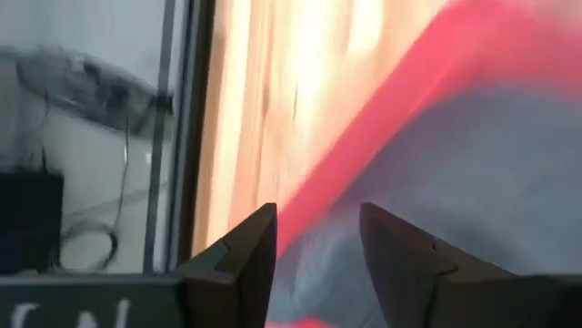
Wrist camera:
Query: The spot at (x=473, y=207) is how far from the camera? I need it in centimeters. Just the number.
Result: 18.1
Query: The spot at (x=469, y=177) is how far from the camera? I need it in centimeters. Just the number.
Result: 18.5
Query: The spot at (x=96, y=262) is how far from the camera? I need it in centimeters. Just the number.
Result: 159.3
Query: The spot at (x=551, y=102) is how far from the camera? I need it in centimeters. Just the number.
Result: 16.6
Query: The spot at (x=82, y=84) is how far from the camera? I need it in centimeters. Just the number.
Result: 100.9
Query: The spot at (x=236, y=223) is how far from the camera? I need it in centimeters. Just the number.
Result: 26.2
Query: How far is the spot at (x=551, y=102) to the spot at (x=469, y=177)? I need it in centimeters. Just the number.
Result: 5.9
